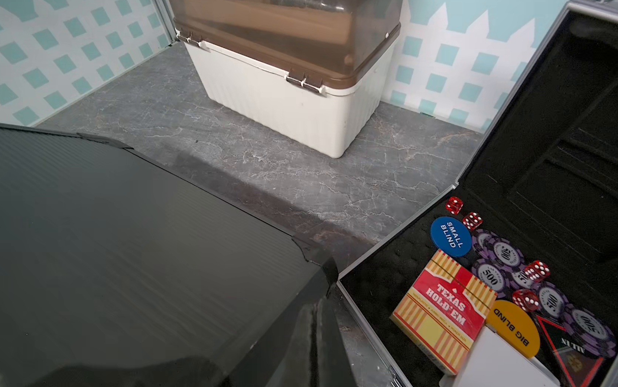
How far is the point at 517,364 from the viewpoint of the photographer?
0.222m

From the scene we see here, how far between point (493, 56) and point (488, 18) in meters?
0.056

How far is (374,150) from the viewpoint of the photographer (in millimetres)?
425

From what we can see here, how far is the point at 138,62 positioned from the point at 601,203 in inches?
36.77

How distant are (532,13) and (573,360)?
1.312 ft

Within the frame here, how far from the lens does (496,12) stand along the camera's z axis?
1.155ft

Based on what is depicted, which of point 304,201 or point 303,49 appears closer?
point 303,49

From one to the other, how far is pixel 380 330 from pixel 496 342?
0.104m

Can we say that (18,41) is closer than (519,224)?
No

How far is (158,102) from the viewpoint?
520mm

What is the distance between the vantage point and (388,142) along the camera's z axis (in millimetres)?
434

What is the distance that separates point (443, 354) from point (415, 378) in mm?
34

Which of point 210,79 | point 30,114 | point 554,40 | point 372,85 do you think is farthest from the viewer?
point 30,114

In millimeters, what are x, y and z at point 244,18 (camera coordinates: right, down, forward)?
(-84, -211, 316)

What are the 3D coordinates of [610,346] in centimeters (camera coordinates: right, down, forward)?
(28.6, 13.4, 23.6)

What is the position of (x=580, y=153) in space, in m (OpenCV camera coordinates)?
(0.250, -0.035, 0.223)

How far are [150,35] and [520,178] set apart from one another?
0.872 m

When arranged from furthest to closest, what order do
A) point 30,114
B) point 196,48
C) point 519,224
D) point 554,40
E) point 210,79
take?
point 30,114 → point 210,79 → point 196,48 → point 519,224 → point 554,40

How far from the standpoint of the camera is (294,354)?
0.234 ft

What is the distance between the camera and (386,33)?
1.088 feet

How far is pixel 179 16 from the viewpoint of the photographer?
38.0 centimetres

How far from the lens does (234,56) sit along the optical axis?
35.8 cm

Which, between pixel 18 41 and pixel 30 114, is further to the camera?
pixel 30 114
